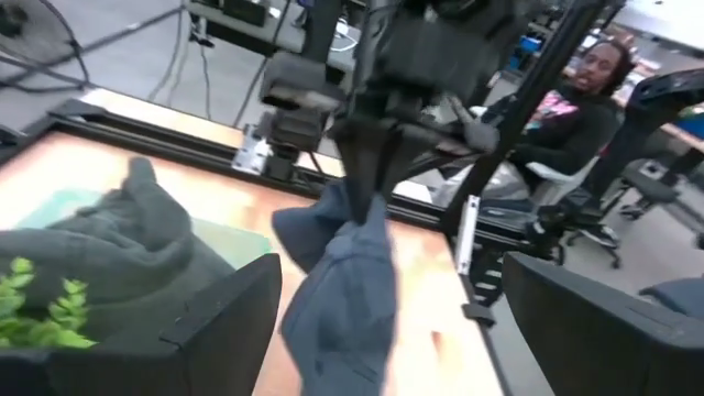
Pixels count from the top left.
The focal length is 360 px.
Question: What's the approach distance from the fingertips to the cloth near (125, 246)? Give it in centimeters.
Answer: 17.7 cm in the pointing direction.

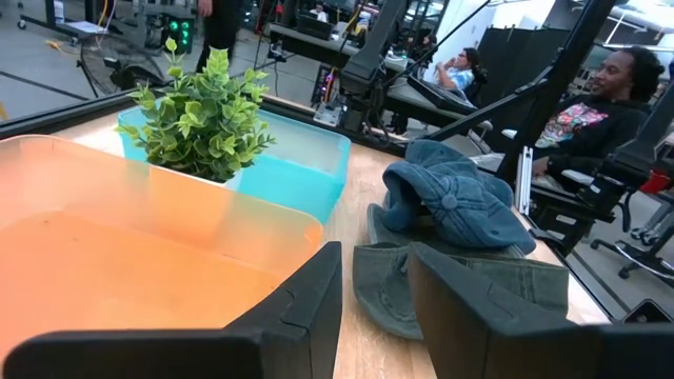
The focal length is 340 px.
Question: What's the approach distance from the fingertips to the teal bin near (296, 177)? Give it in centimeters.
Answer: 23.9 cm in the pointing direction.

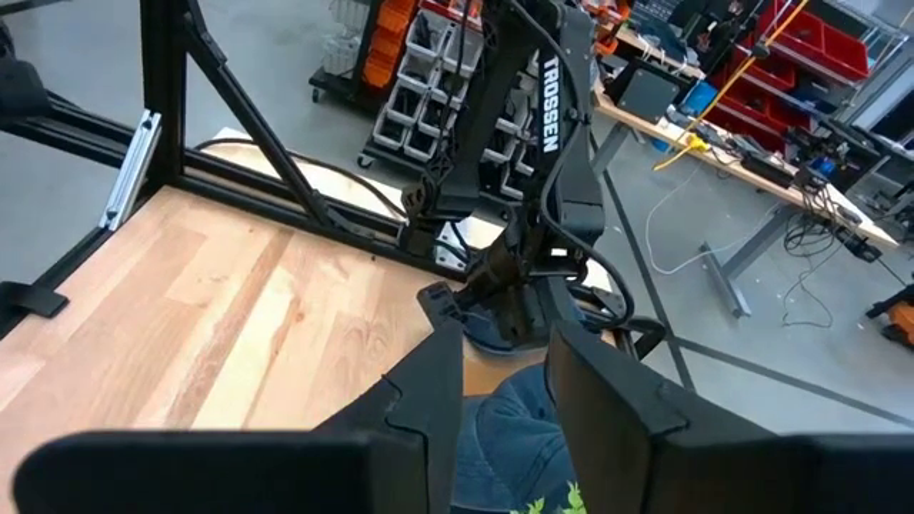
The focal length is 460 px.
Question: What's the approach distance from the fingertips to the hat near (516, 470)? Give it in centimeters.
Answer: 20.8 cm in the pointing direction.

